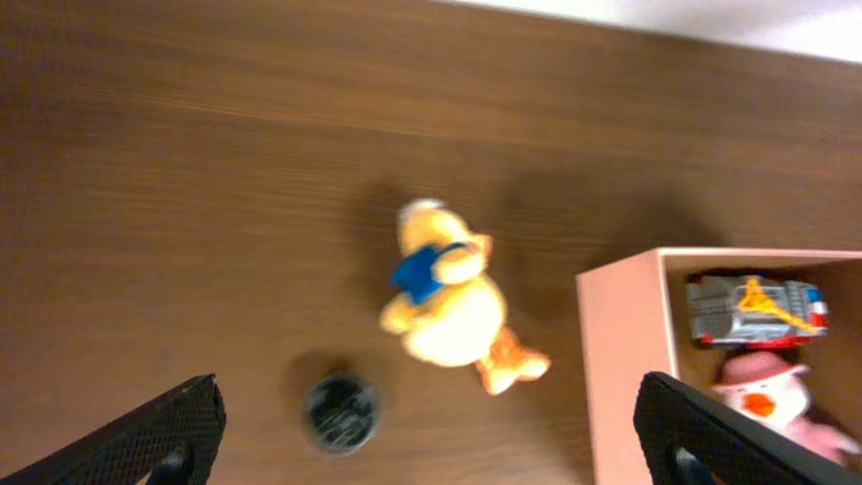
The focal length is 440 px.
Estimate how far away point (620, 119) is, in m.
0.426
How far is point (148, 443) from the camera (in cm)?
7.1
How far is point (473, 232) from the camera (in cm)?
37.2
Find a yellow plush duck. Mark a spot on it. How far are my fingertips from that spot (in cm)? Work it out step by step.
Where the fingertips would meet: pixel (428, 398), depth ~ 9.5 cm
Yellow plush duck: pixel (445, 315), depth ~ 28.9 cm
Ahead = object depth - fingertip depth = 28.9 - 9.5 = 19.4 cm
Right of the fingertips ~ 0.9 cm
Down from the fingertips ~ 1.4 cm
Straight-line distance = sqrt(ahead**2 + right**2 + down**2) = sqrt(19.4**2 + 0.9**2 + 1.4**2) = 19.5 cm
